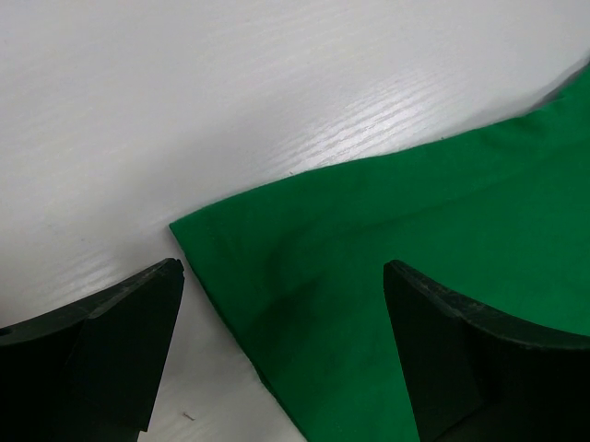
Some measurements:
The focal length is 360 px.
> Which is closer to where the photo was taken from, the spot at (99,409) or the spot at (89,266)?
The spot at (99,409)
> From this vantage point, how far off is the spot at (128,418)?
10.1 cm
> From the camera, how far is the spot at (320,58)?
17.3 cm
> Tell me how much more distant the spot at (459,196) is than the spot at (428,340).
9.1 cm
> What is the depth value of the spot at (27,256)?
14.4 cm
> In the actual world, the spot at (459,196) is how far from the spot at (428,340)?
11.4 cm
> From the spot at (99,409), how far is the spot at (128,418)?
1.8 cm
